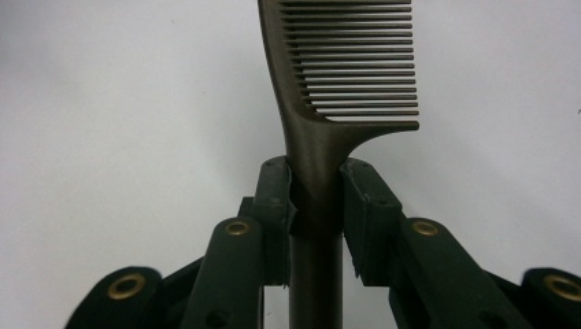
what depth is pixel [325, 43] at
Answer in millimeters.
about 83 mm

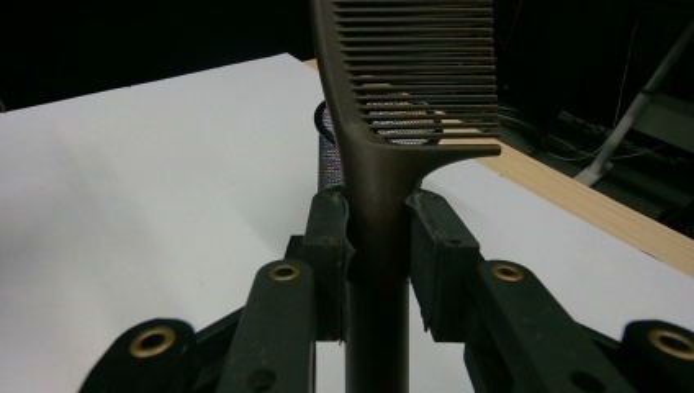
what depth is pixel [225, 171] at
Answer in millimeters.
about 347 mm

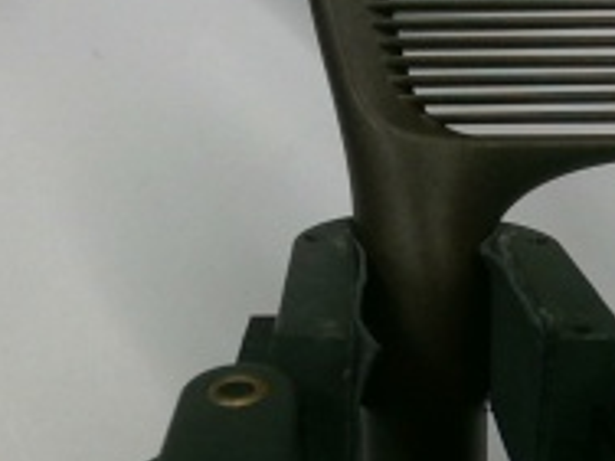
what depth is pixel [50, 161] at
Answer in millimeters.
about 221 mm

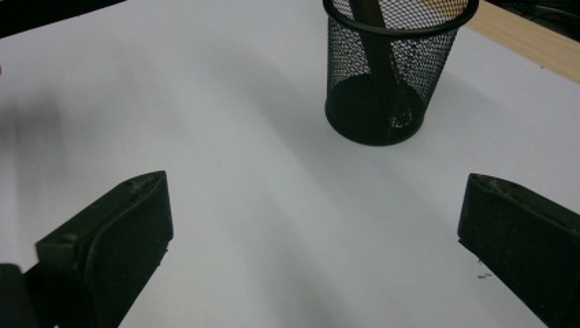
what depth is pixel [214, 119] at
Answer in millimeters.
about 267 mm

